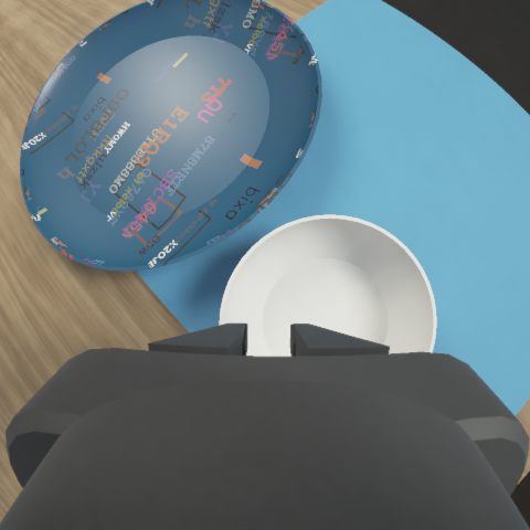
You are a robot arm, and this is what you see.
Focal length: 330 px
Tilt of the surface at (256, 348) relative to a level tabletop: 45°
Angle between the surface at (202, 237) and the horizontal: 41°
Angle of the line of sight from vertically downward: 9°
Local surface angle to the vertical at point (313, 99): 45°
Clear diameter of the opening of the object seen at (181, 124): 0.229 m
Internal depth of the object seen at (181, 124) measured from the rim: 0.025 m
